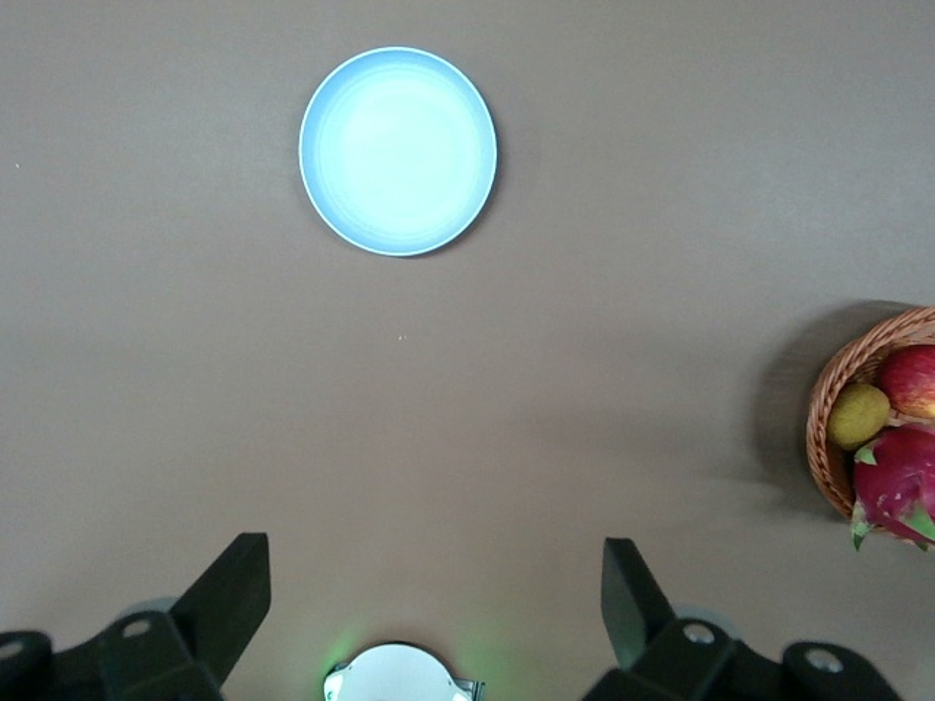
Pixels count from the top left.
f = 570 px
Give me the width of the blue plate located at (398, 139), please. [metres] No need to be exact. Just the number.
0.20
